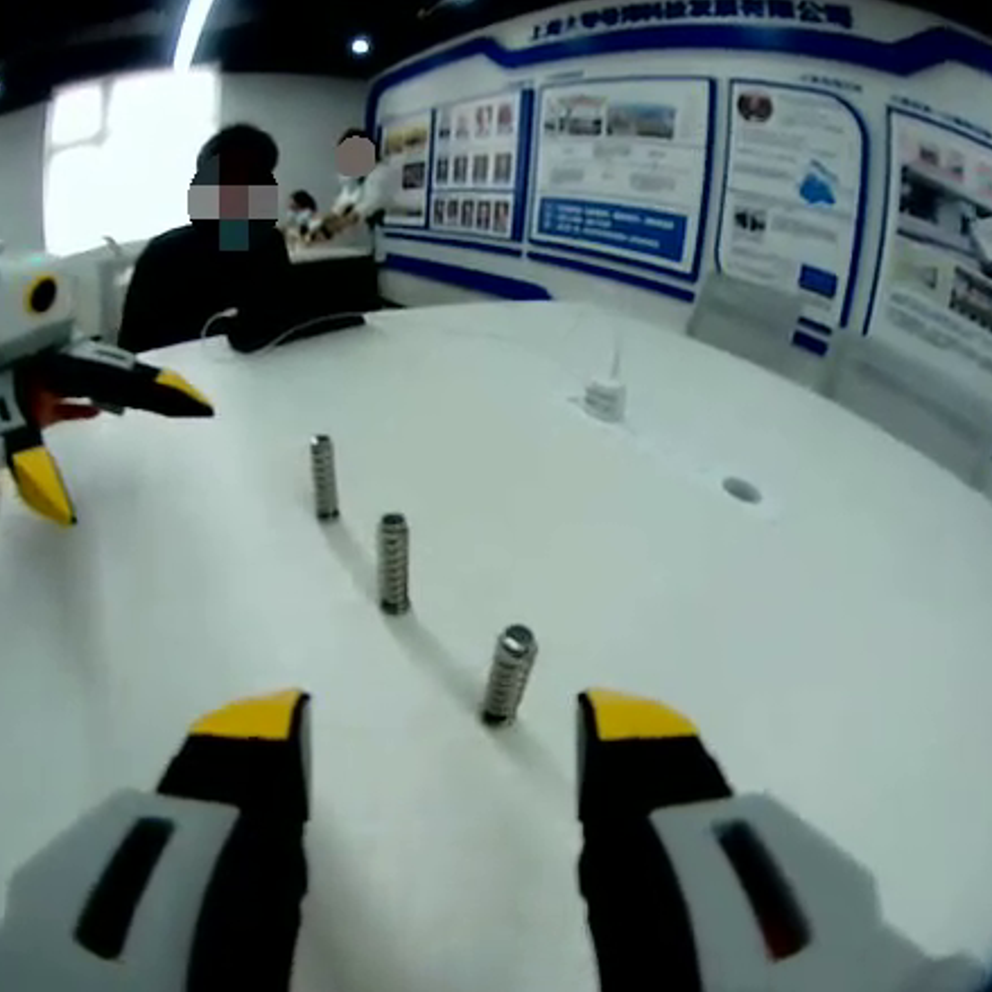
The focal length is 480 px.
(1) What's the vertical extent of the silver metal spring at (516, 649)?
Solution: 57 mm.
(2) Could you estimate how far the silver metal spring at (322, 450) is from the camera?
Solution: 277 mm.
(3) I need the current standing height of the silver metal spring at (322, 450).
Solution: 53 mm.
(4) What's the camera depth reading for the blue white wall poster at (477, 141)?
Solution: 2717 mm.
